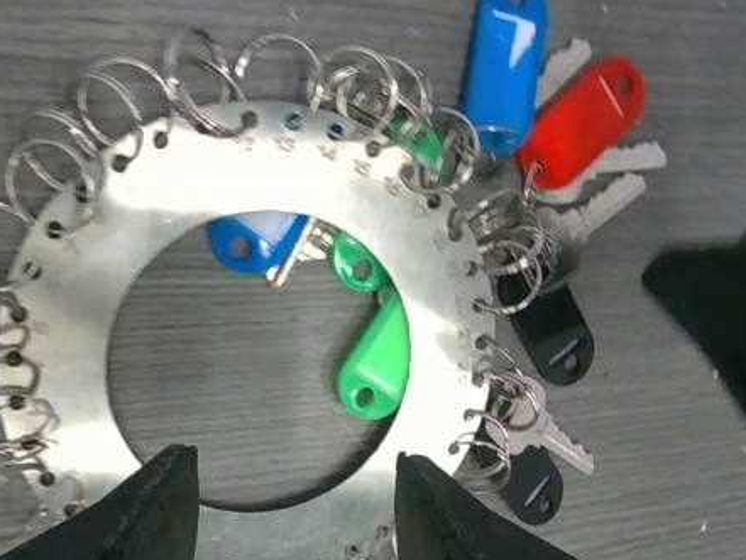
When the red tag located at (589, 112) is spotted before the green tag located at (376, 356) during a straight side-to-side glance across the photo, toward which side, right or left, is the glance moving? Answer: Left.
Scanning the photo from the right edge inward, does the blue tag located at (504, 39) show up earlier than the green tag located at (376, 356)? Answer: Yes.
